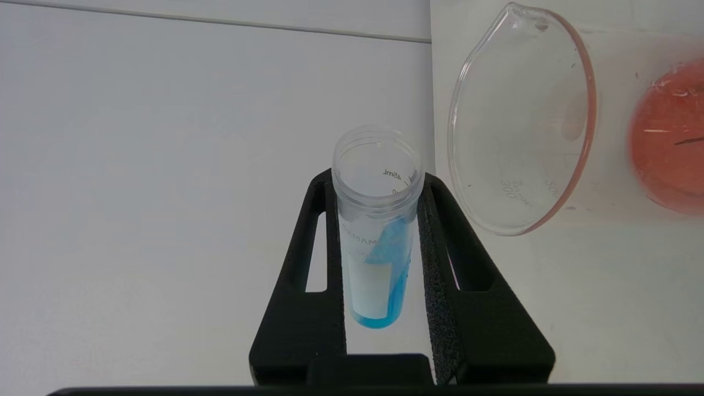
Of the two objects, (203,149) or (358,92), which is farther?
(358,92)

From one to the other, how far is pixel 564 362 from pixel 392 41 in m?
0.371

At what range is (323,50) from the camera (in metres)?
0.414

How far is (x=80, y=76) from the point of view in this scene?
1.204 feet

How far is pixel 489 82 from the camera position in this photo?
0.159 metres

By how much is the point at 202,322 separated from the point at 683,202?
390mm

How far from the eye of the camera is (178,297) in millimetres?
361

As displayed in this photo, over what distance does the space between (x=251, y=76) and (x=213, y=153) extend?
96mm

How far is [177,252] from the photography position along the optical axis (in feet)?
1.194

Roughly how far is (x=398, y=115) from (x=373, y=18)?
0.399 feet

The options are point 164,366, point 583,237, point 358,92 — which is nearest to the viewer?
point 583,237

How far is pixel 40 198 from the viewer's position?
35.1cm

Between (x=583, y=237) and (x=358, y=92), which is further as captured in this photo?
(x=358, y=92)

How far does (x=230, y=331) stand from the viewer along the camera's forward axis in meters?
0.370

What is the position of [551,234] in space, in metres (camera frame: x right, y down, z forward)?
(0.150, 0.029, 0.260)

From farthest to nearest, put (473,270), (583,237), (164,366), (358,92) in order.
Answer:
(358,92)
(164,366)
(583,237)
(473,270)

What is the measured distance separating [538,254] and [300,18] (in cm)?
35.1

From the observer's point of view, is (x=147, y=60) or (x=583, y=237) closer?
(x=583, y=237)

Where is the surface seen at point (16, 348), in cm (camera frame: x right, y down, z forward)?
(-31.5, 14.5, 33.5)

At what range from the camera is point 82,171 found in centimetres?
35.8

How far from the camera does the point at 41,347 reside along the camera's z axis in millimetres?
336

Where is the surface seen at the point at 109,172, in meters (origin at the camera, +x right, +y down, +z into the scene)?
(-0.245, -0.023, 0.361)

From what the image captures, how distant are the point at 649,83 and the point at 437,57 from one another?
0.262 meters
